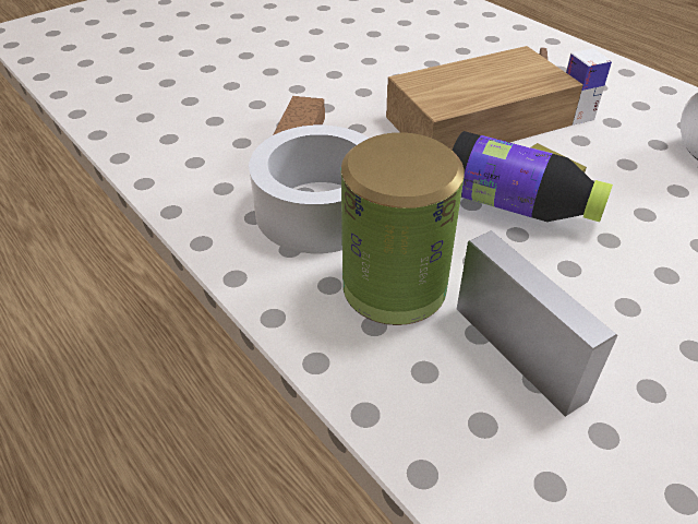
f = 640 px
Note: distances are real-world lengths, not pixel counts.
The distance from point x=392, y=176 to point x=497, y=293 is 9.8cm.
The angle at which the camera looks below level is 44 deg.
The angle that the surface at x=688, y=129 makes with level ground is 90 deg.
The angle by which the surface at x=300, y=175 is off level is 90 deg.
